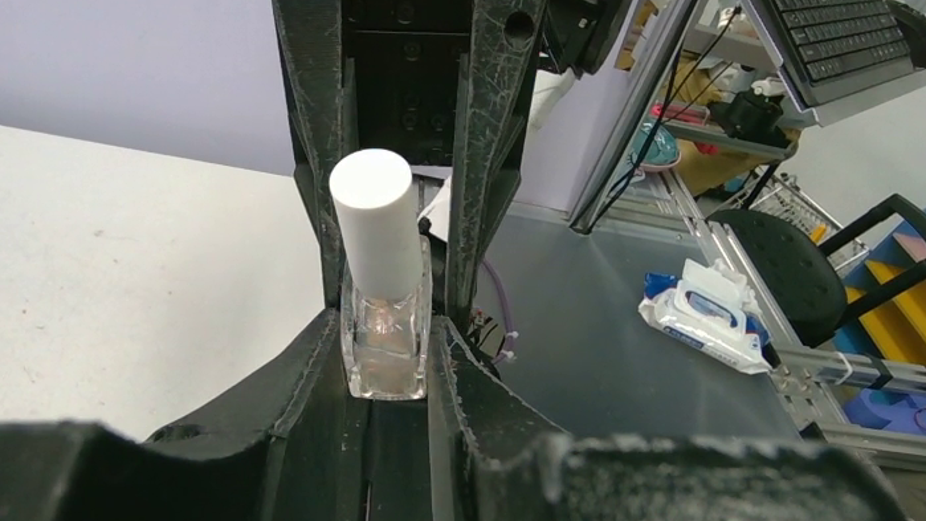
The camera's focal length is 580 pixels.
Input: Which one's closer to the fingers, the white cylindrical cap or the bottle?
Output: The bottle
